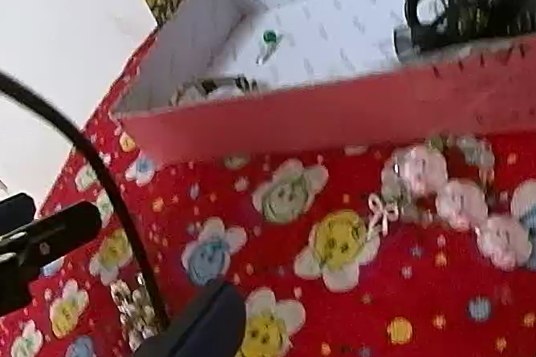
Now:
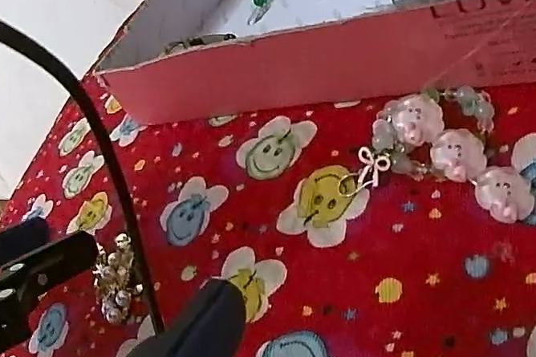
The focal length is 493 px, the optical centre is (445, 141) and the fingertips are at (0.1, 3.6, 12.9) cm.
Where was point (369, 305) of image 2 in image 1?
[382, 344]
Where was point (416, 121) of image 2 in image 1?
[422, 172]
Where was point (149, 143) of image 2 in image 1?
[166, 183]
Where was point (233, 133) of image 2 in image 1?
[248, 176]
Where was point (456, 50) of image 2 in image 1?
[459, 101]
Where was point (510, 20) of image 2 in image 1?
[508, 76]
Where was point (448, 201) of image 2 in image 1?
[452, 248]
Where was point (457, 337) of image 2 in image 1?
out of view
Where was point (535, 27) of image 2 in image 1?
[532, 80]
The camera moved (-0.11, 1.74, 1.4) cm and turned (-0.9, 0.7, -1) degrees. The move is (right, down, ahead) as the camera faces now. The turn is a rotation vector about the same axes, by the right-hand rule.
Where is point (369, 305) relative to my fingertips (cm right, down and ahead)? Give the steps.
Same point in image 1: (382, 344)
Lens distortion: too large to triangulate
Depth by eye ≈ 16.1 cm
Right of the camera ≈ -2.6 cm
Down from the camera ≈ 5.6 cm
From the fingertips = (right, down, depth) − fingertips = (-2.6, 5.6, 16.1) − (0.1, 3.6, 12.9) = (-2.7, 2.0, 3.2) cm
Between the fingers? no
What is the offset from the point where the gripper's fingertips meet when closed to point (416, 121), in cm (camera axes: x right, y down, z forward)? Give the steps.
Same point in image 1: (422, 172)
Lens distortion: small
With the camera's turn undone = (422, 172) rotated by (0.9, -0.7, 1) degrees = (416, 164)
Shift in y = 164 − 121 = 43 px
Pixels from centre = 164 − 141 = 23 px
Depth = (focal length × move down − pixels from centre × move ahead) / shift = (493 × 1.74 − 23 × 1.4) / 43 = (857.82 − 32.2) / 43 = 825.62 / 43 = 19.2 cm
Right of the camera = (x − centre x) × depth / focal length = (416 − 445) × 19.2 / 493 = -1.1 cm
Down from the camera = (y − centre y) × depth / focal length = (121 − 141) × 19.2 / 493 = -0.8 cm
From the fingertips = (right, down, depth) − fingertips = (-1.1, -0.8, 19.2) − (0.1, 3.6, 12.9) = (-1.2, -4.4, 6.3) cm
Between the fingers? no
